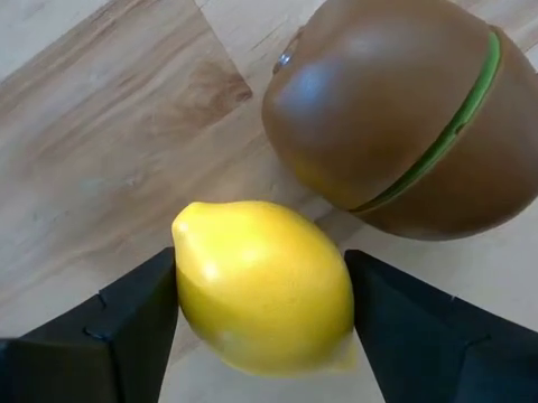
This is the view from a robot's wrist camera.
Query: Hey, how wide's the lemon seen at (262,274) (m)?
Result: The lemon seen at (262,274) measures 0.042 m across.
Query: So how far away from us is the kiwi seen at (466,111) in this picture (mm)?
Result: The z-distance from the camera to the kiwi seen at (466,111) is 70 mm.
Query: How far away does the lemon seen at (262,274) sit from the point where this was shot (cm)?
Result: Relative to the camera, the lemon seen at (262,274) sits at a depth of 8.0 cm.
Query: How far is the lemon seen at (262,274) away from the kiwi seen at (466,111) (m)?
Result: As the crow flies, the lemon seen at (262,274) to the kiwi seen at (466,111) is 0.052 m.
